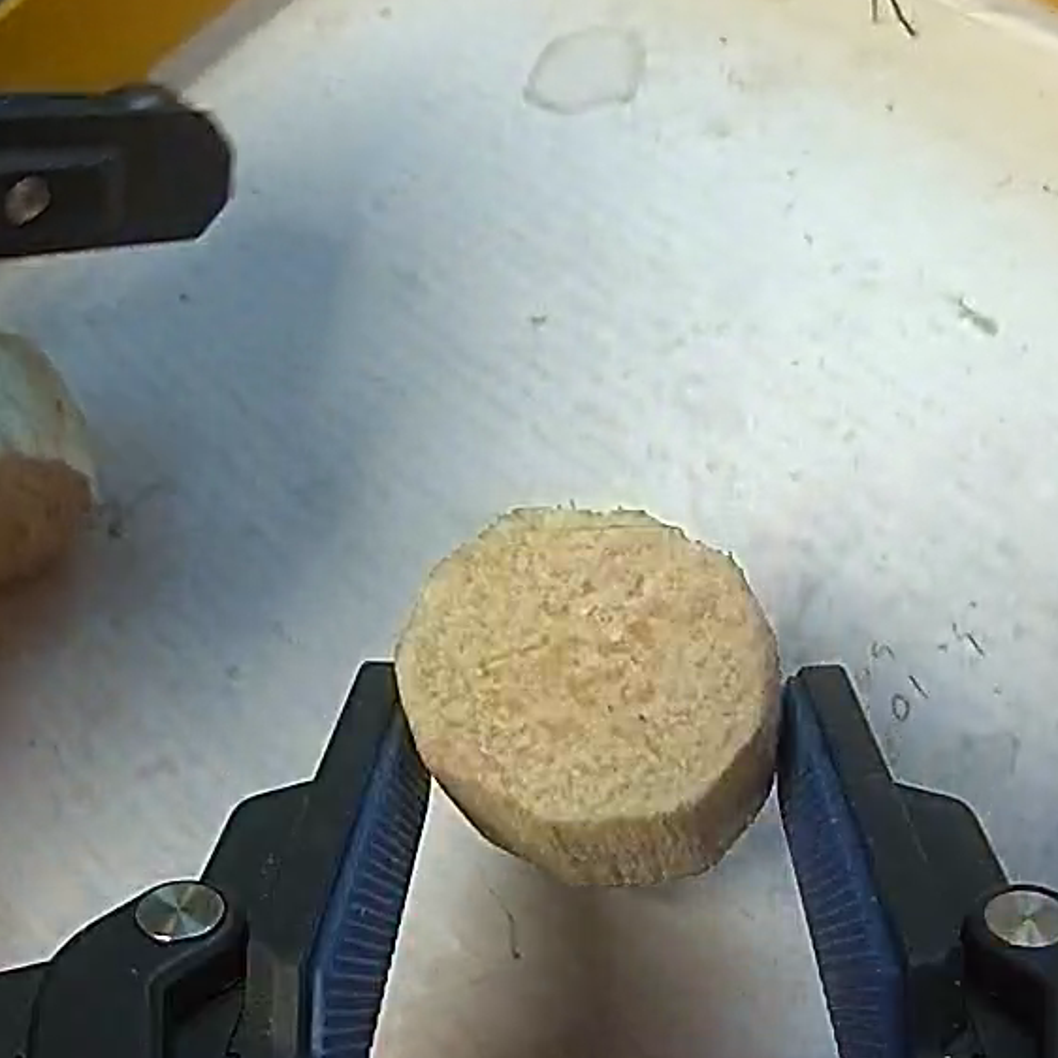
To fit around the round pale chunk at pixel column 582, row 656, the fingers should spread 0.04 m.
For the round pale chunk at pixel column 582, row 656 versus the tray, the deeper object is the tray.
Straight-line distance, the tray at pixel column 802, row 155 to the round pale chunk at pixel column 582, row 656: 0.11 m.
